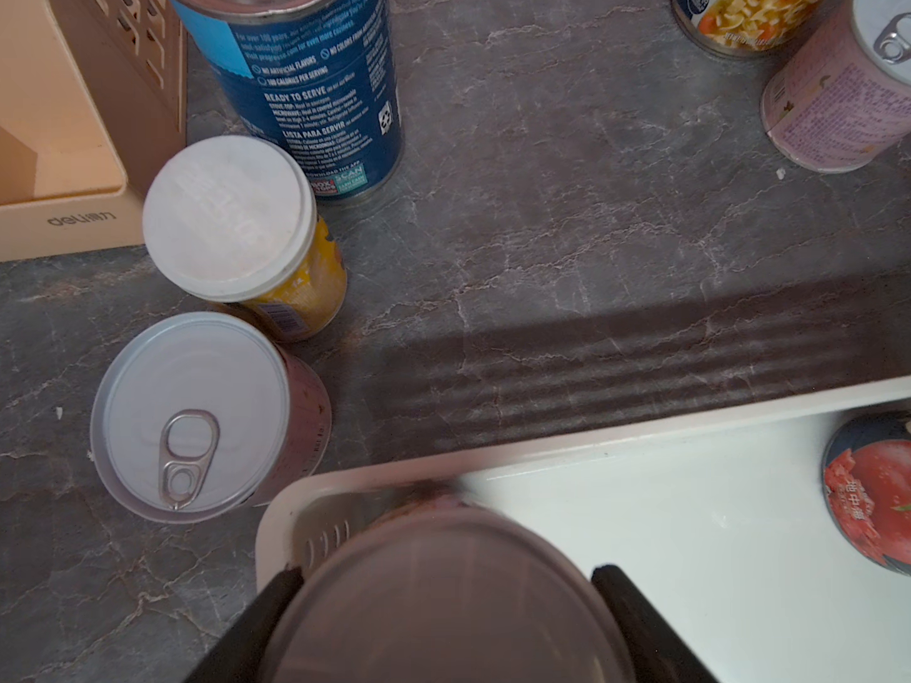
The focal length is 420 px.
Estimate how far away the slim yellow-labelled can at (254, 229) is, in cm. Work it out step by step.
Physical size ~ 6.1 cm
Opposite edges: (216, 302), (292, 159)
Size in pixels = sqrt((292 - 216)**2 + (302 - 159)**2) = 162 px
Depth = focal length * physical size / size in pixels = 420 * 6.1 / 162 = 15.8 cm
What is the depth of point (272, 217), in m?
0.165
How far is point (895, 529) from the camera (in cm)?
18.0
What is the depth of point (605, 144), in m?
0.259
